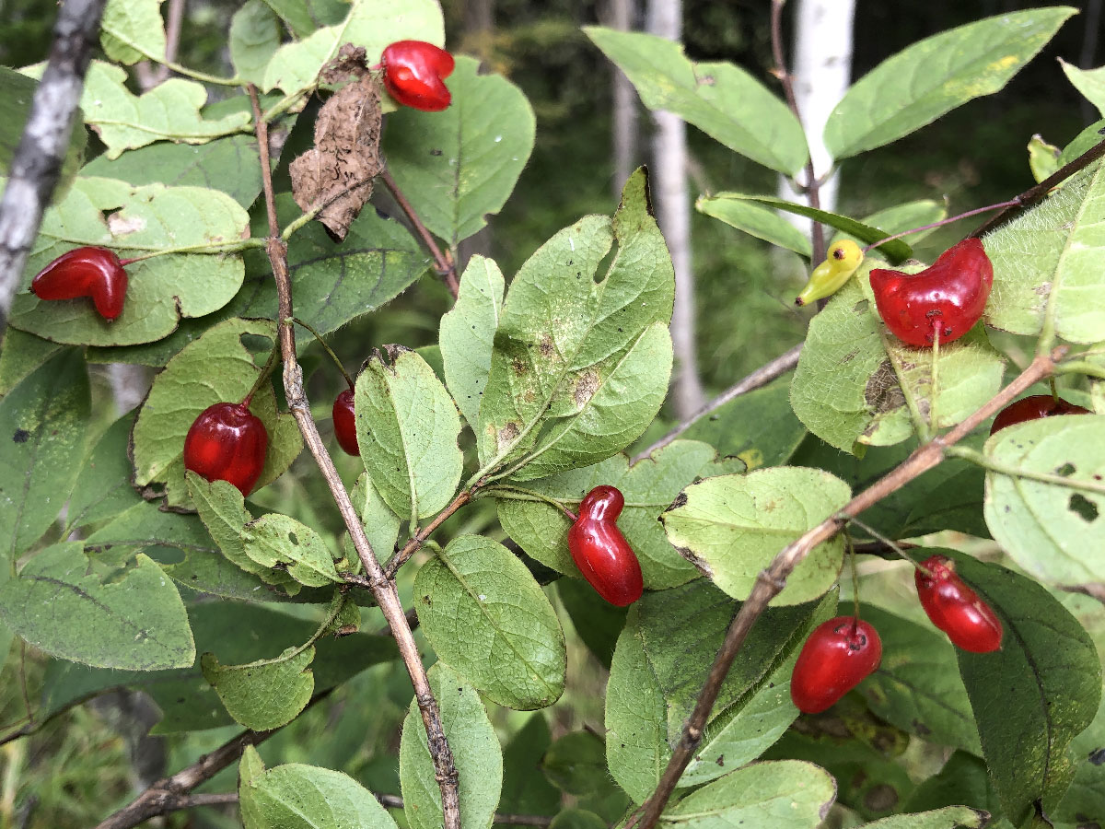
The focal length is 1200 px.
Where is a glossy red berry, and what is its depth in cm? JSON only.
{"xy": [936, 295], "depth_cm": 11.9}
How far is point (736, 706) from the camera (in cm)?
12.7
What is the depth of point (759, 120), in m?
0.17
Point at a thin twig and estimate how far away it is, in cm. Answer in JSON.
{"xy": [730, 393], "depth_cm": 17.1}
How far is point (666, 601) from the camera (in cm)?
13.1
